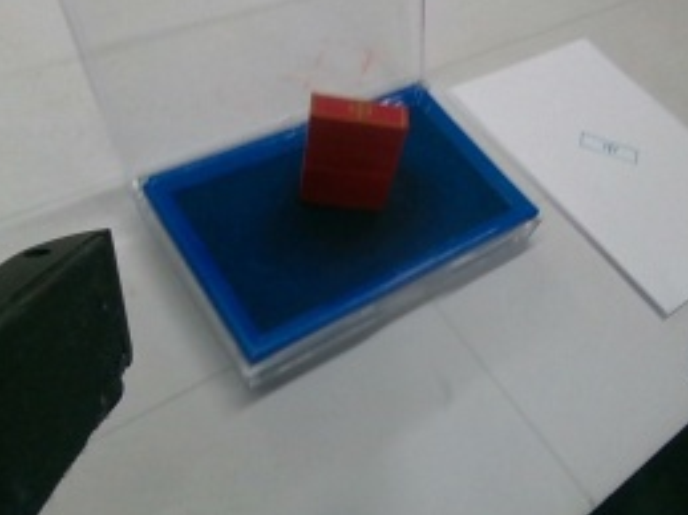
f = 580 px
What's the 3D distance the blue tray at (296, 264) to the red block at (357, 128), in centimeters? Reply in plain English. The estimated distance from the red block at (357, 128) to the blue tray at (296, 264) is 5 centimeters.
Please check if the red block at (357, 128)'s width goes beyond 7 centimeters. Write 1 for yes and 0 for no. 0
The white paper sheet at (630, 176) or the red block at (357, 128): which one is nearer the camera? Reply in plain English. Comparing the white paper sheet at (630, 176) and the red block at (357, 128), the smaller distance from the camera belongs to the red block.
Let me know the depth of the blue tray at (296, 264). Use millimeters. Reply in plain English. The camera is separated from the blue tray at (296, 264) by 204 millimeters.
